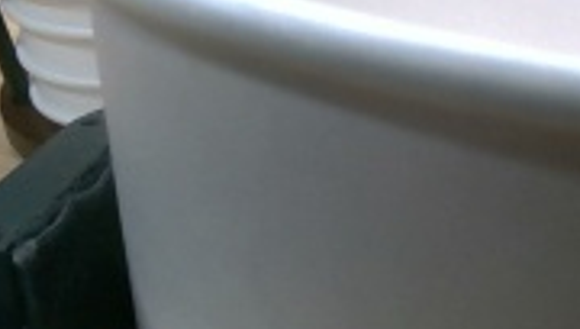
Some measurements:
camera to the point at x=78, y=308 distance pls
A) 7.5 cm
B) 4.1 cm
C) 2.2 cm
A
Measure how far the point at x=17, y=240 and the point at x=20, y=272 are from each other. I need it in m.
0.003 m.
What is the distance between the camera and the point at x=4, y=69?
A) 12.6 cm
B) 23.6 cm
B
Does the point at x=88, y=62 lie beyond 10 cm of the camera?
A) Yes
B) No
A
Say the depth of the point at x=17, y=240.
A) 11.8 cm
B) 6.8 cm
B
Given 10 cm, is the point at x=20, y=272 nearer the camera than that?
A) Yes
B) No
A
